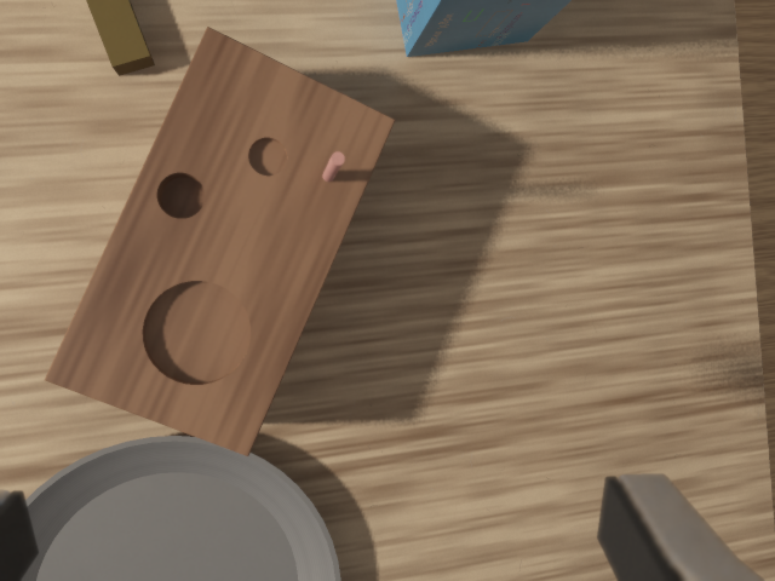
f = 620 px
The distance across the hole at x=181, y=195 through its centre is 2 cm.
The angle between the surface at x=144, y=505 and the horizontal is 0 degrees.
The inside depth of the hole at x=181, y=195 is 1 cm.
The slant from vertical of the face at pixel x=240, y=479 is 61 degrees.
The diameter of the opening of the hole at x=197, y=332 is 4 cm.
